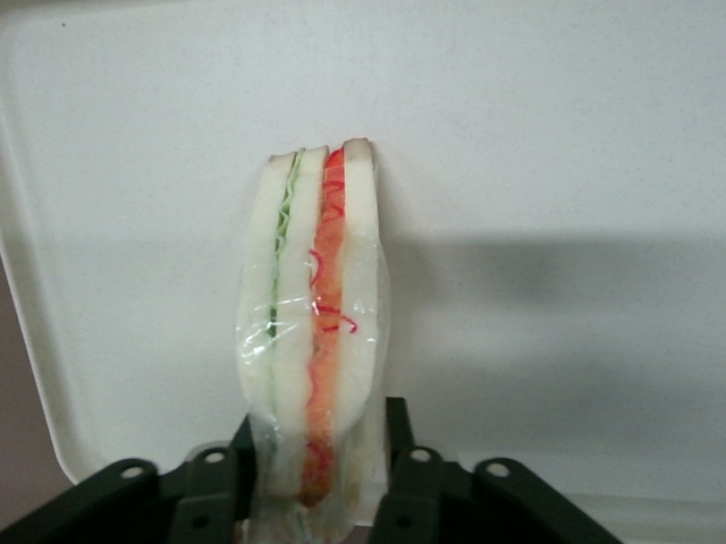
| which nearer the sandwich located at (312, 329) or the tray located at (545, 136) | The sandwich. |
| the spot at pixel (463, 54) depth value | 7.0 inches. |
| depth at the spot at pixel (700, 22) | 6.5 inches. |
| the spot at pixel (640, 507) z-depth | 8.6 inches. |
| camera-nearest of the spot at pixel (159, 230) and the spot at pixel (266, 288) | The spot at pixel (266, 288). |
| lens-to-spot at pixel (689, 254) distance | 7.3 inches. |
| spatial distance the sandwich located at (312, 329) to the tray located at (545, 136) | 5.0 inches. |
